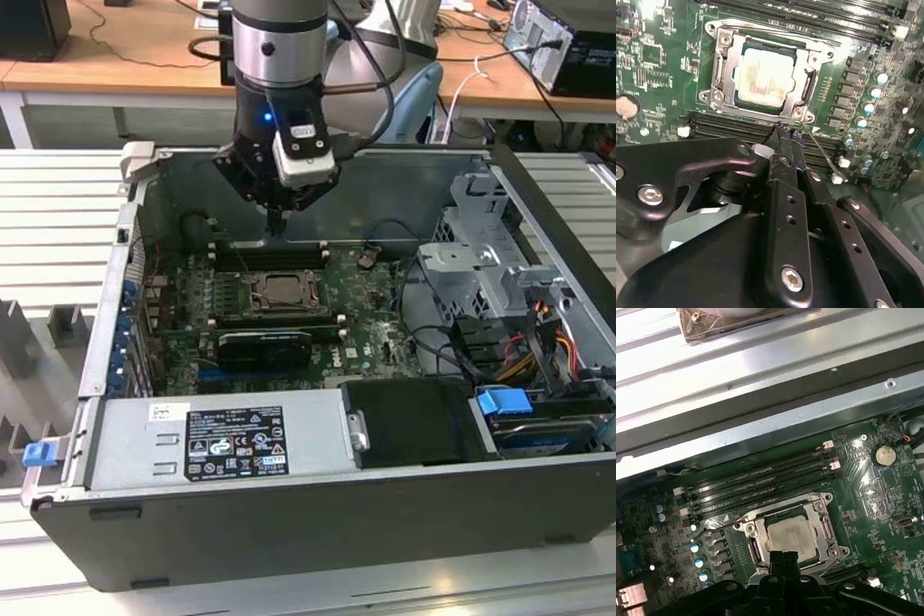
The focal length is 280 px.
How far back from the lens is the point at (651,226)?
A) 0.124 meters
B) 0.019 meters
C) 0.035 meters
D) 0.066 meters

D

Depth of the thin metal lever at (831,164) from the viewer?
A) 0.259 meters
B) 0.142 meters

A

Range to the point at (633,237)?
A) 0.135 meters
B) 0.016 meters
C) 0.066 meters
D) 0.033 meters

C

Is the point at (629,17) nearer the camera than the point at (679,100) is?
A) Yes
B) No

A

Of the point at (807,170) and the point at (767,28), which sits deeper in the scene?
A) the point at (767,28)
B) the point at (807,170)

A

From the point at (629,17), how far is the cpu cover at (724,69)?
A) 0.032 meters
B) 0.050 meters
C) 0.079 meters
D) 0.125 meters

C

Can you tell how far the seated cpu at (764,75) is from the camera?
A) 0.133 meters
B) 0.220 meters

B

